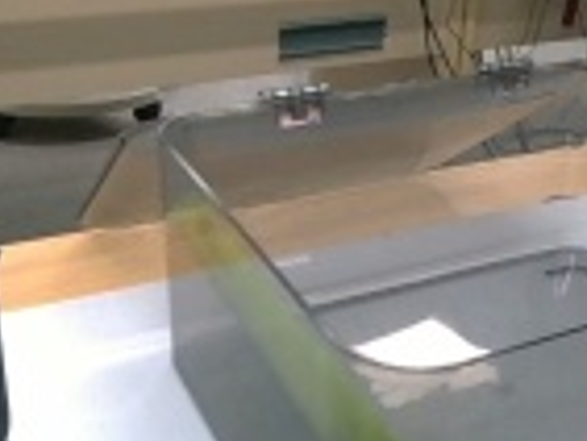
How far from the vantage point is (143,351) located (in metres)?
0.37

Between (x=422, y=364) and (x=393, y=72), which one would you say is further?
(x=393, y=72)

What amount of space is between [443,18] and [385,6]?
0.14 meters

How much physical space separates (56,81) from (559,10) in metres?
1.00

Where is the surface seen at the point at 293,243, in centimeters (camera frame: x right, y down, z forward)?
(0.0, 1.0, 39.1)

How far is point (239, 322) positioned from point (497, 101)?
0.614ft

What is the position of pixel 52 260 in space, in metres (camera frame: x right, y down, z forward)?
(-0.124, 0.020, 0.471)

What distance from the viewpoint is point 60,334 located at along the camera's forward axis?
380 millimetres

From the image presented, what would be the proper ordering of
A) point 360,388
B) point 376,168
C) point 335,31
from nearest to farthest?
point 360,388, point 376,168, point 335,31

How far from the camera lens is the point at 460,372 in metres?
0.21

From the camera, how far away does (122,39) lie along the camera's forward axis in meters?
1.45

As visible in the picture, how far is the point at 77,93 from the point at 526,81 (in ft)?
3.81

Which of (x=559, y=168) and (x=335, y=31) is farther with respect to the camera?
(x=335, y=31)

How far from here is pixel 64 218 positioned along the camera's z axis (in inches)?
70.51

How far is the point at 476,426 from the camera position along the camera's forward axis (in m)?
0.22

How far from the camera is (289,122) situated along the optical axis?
1.170 ft

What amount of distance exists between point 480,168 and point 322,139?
3.61 inches

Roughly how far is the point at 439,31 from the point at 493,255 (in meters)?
1.31

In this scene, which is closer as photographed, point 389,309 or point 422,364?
point 422,364

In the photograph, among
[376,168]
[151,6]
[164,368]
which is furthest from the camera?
[151,6]

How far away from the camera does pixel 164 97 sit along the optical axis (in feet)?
7.20

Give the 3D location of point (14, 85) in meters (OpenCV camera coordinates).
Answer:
(-0.431, -0.210, 1.415)

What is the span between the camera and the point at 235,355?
0.28m
